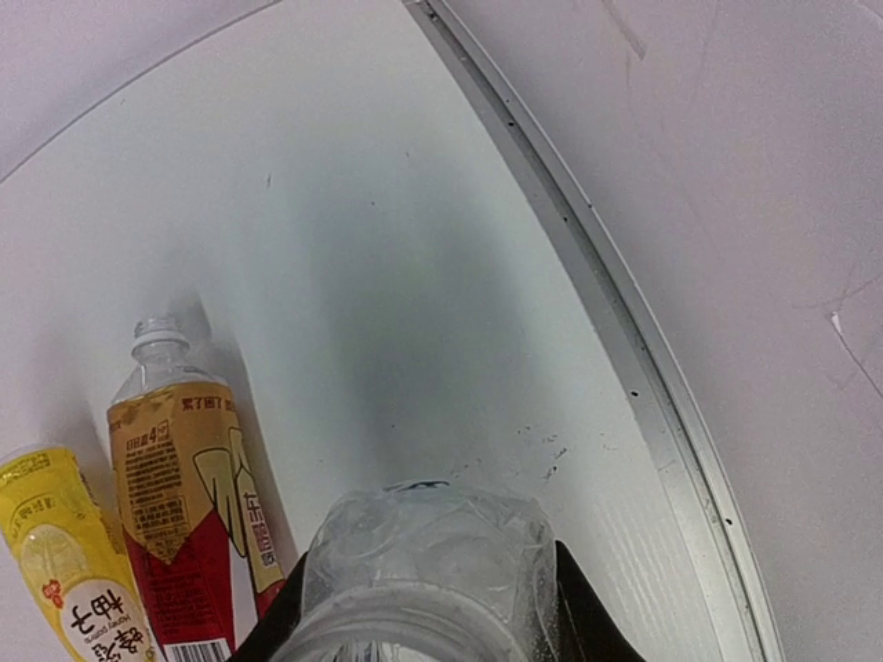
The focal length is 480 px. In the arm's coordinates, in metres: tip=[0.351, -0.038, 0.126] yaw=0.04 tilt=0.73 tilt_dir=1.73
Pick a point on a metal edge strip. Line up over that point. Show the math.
Metal edge strip: at (607, 324)
Where the gripper would land: (459, 508)
Offset right in the picture: about 0.082 m
Offset up in the picture: about 0.090 m
Picture right, in the arm's axes = (cos(yaw), sin(yaw)) = (cos(0.04), sin(0.04)) = (0.999, 0.040)
Picture up, in the arm's axes = (-sin(yaw), cos(yaw)) = (-0.040, 0.999)
Move = offset right * picture right + offset up * picture up = 0.082 * (0.999, 0.040) + 0.090 * (-0.040, 0.999) = (0.078, 0.093) m
Goal = tip + move = (0.351, -0.038) + (0.078, 0.093) = (0.429, 0.055) m
Distance to move = sqrt(0.078^2 + 0.093^2) = 0.121 m
Already lined up (within 0.02 m)? 0.121 >= 0.02, so no
